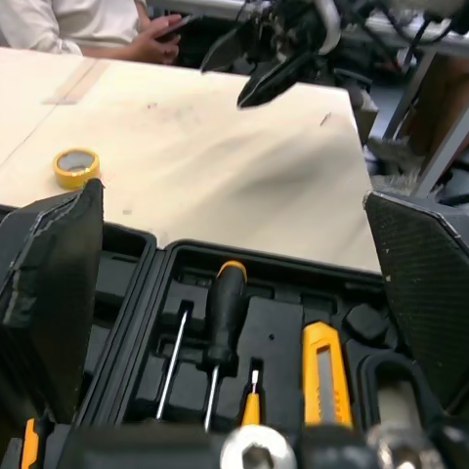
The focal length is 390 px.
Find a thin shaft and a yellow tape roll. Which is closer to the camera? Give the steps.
Thin shaft: pixel (184, 319), depth ≈ 26.5 cm
Yellow tape roll: pixel (77, 165), depth ≈ 39.4 cm
Compare the depths: 26.5 < 39.4
Closer: thin shaft
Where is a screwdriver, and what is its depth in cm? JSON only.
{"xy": [225, 298], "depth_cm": 27.4}
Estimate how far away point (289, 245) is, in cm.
35.5
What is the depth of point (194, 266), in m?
0.300
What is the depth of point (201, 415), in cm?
22.1
